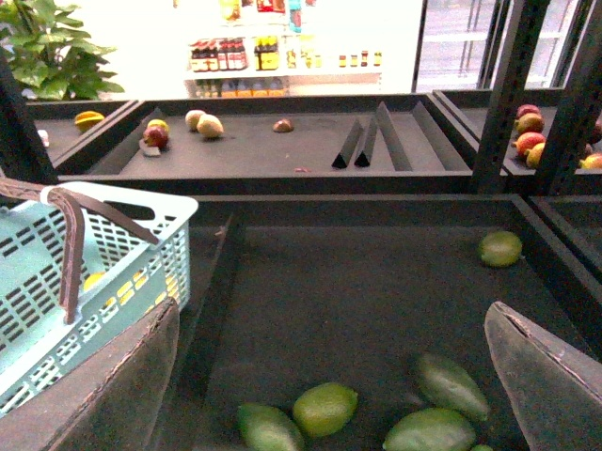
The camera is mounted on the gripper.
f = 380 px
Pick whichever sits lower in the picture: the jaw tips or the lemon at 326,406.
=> the lemon at 326,406
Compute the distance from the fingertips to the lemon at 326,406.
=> roughly 39.4cm
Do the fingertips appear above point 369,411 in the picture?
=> yes
